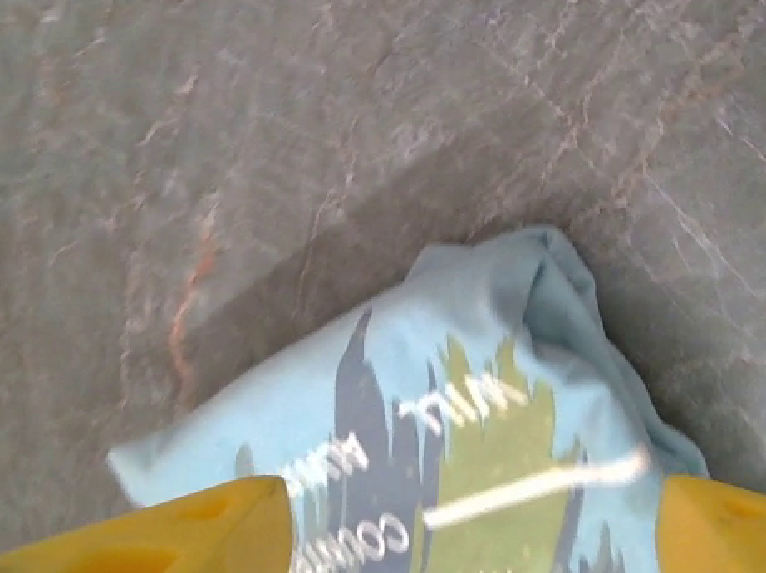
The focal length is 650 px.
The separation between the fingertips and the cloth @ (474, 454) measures 86 millimetres.
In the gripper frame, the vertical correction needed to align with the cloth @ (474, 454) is 52 millimetres down.
